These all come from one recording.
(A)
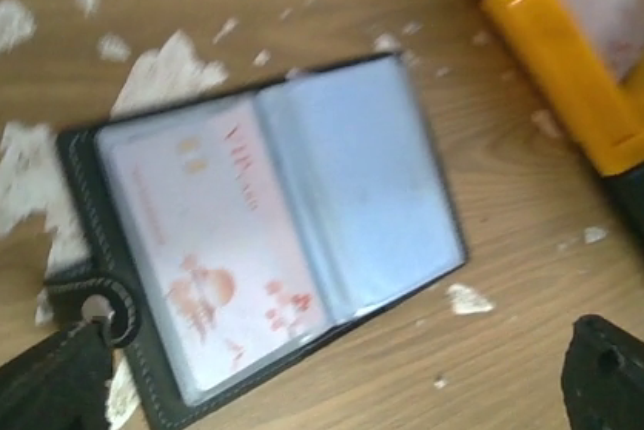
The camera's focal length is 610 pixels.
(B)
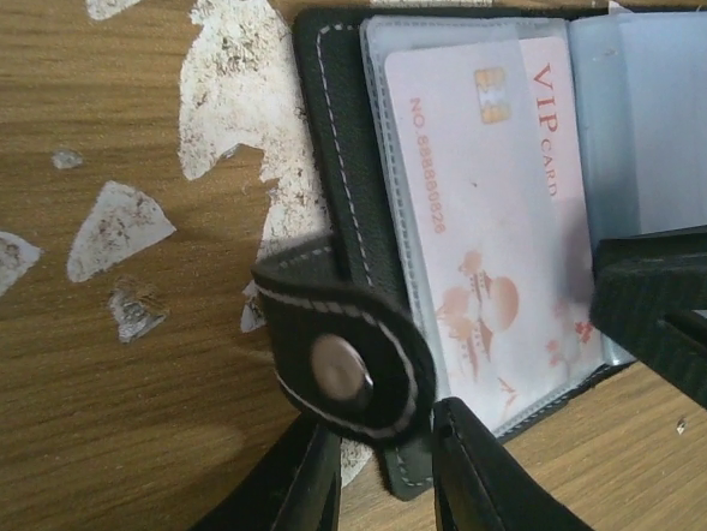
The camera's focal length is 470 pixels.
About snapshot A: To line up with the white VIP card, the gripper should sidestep left.
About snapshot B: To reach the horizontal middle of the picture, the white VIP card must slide left.
